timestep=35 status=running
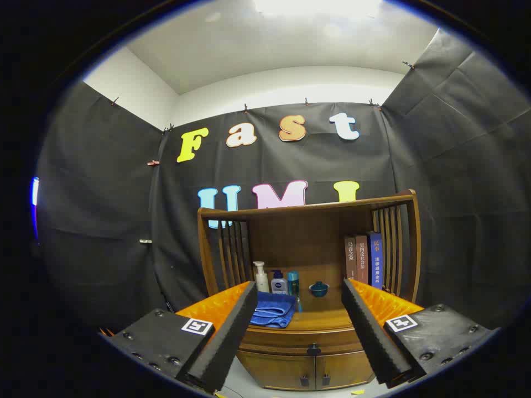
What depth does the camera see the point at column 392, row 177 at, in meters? 1.30 m.
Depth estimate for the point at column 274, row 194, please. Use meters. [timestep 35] 1.46 m.
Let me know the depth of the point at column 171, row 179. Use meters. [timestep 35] 1.69 m.
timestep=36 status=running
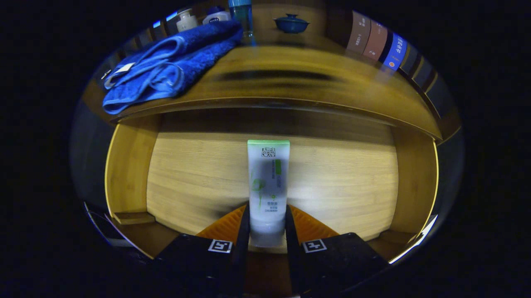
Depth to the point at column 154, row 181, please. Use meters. 0.16 m.
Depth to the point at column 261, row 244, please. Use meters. 0.11 m.
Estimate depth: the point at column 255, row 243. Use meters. 0.11 m.
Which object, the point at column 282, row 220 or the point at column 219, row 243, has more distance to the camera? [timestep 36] The point at column 282, row 220.
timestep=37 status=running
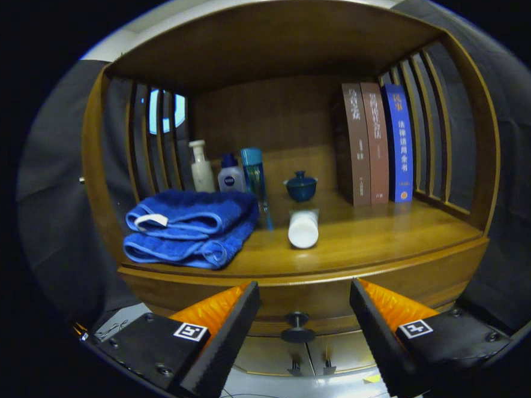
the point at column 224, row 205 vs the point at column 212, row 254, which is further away The point at column 224, row 205.
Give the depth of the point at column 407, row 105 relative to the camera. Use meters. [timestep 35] 1.07 m.
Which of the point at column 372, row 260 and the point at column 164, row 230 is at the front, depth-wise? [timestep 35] The point at column 372, row 260.
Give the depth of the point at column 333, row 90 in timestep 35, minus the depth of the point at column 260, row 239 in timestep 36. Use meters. 1.68 m.
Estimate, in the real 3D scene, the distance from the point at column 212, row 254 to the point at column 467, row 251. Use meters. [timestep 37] 0.30 m.
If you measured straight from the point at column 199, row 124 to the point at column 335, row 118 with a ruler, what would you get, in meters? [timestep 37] 0.37 m.
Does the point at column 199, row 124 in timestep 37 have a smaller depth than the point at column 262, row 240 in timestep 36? No.
